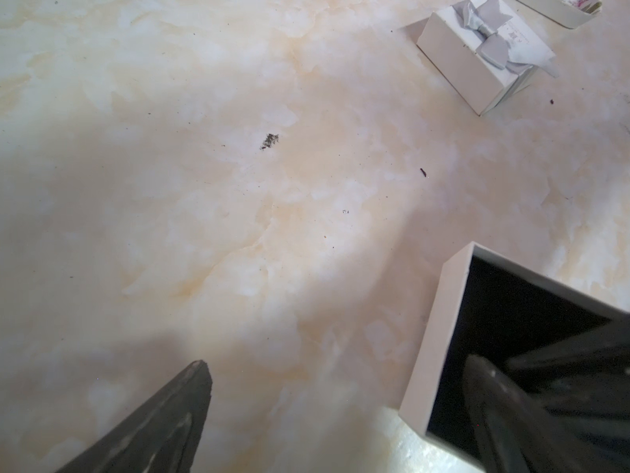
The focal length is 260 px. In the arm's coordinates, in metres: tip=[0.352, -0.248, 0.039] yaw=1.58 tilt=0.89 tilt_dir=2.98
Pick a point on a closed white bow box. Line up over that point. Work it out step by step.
Closed white bow box: at (481, 53)
Going straight down, the gripper lands at: (322, 369)
Offset right in the image ≈ 0.105 m
Offset up in the image ≈ 0.185 m
Image right, in the arm's axes = (cos(yaw), sin(yaw)) = (cos(1.58), sin(1.58)) = (-0.009, 1.000)
Image up, in the arm's axes = (-sin(yaw), cos(yaw)) = (-1.000, -0.009)
Move = offset right · image right + offset up · image up = 0.105 · (-0.009, 1.000) + 0.185 · (-1.000, -0.009) = (-0.186, 0.103) m
Goal = tip + move = (0.352, -0.248) + (-0.186, 0.103) = (0.166, -0.145) m
Distance to move = √((-0.186)² + 0.103²) = 0.213 m
Lined up to begin with (within 0.02 m)? 0.213 ≥ 0.02, so no
